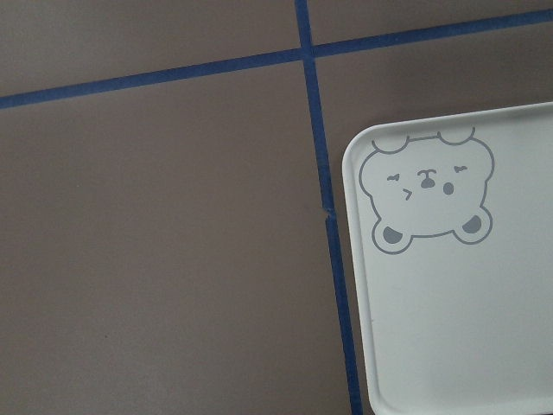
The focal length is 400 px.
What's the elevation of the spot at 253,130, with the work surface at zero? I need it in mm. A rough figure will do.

roughly 0 millimeters

